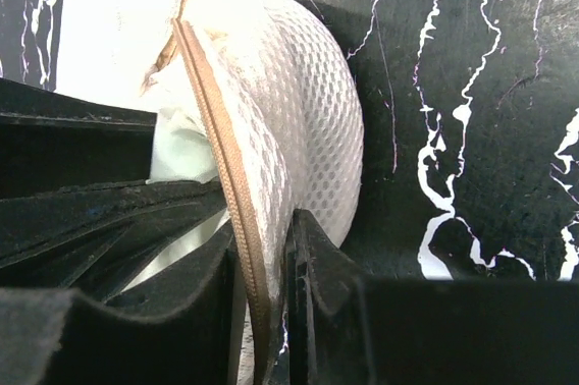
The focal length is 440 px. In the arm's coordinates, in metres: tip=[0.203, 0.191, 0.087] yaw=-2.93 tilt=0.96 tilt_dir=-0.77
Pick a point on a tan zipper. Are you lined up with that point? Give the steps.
Tan zipper: pixel (209, 96)
Spot straight below the gripper: (338, 196)
Offset right in the image ≈ 0.003 m
Offset up in the image ≈ 0.039 m
Image right, in the arm's axes = (cos(yaw), sin(yaw)) = (cos(-2.93), sin(-2.93)) = (-0.978, -0.210)
Image up, in the arm's axes = (-sin(yaw), cos(yaw)) = (0.210, -0.978)
Move = offset right × image right + offset up × image up = 0.003 × (-0.978, -0.210) + 0.039 × (0.210, -0.978) = (0.005, -0.039) m
Goal = tip + move = (0.203, 0.191) + (0.005, -0.039) = (0.208, 0.152) m
Length of the move = √(0.005² + (-0.039)²) = 0.039 m
Lined up (within 0.02 m)? 0.039 ≥ 0.02, so no
